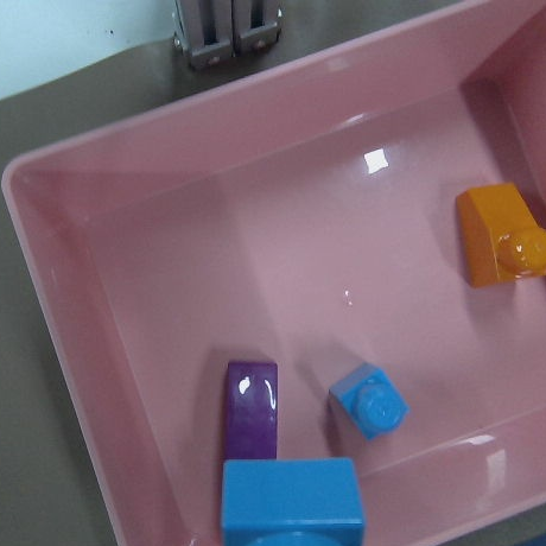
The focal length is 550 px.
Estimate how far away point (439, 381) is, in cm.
36.9
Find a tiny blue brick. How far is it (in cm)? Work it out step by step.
Pixel: (368, 397)
Opposite edges: (350, 417), (392, 386)
Size in the image = √((392 − 350)² + (417 − 386)²) = 52 px
Real size ≈ 3.2 cm
Depth = focal length × real size ÷ size in the image = 550 × 3.2 ÷ 52 = 33.8 cm
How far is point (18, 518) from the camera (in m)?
0.365
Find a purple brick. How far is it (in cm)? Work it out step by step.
Pixel: (252, 380)
Opposite edges: (226, 410), (277, 410)
Size in the image = 277 − 226 = 51 px
Real size ≈ 3.2 cm
Depth = focal length × real size ÷ size in the image = 550 × 3.2 ÷ 51 = 34.5 cm
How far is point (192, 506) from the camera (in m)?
0.362
